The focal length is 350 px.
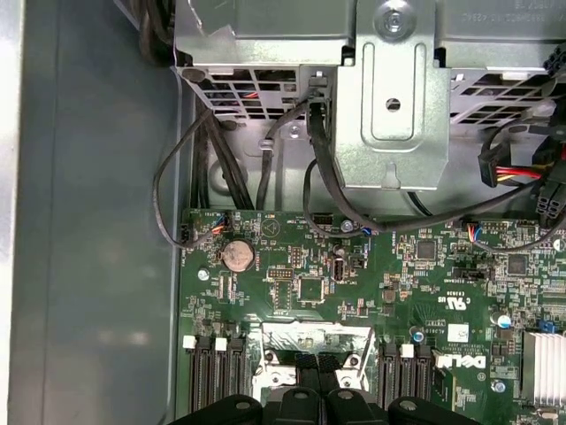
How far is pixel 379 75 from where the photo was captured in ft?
0.488

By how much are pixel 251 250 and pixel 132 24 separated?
13.9 cm

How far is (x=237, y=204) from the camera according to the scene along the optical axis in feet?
0.801

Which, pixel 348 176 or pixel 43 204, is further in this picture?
pixel 348 176

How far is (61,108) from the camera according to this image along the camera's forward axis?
120mm

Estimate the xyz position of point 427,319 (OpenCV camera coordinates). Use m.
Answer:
(0.094, 0.066, 0.227)

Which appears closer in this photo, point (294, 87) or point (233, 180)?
point (294, 87)

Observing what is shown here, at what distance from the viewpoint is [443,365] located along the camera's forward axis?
207mm

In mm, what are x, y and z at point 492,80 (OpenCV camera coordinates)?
(98, -64, 162)

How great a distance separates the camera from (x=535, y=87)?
0.550ft

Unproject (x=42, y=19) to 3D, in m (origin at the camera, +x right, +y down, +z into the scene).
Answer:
(-0.076, -0.062, 0.109)

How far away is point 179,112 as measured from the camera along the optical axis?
0.230 meters

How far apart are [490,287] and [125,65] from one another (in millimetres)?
247

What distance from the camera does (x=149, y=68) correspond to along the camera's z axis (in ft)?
0.610

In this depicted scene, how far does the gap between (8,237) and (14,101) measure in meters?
0.041

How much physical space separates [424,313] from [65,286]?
203mm

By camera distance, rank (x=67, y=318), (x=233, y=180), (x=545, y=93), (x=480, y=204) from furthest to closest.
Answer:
(x=233, y=180)
(x=480, y=204)
(x=545, y=93)
(x=67, y=318)

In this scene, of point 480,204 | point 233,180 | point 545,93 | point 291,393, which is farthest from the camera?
point 233,180

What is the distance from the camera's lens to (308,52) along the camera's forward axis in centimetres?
15.3

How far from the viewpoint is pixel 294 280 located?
0.232 metres

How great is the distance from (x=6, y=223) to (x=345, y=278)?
0.605 ft

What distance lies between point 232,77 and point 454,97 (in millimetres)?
117

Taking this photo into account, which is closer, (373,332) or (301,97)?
(301,97)
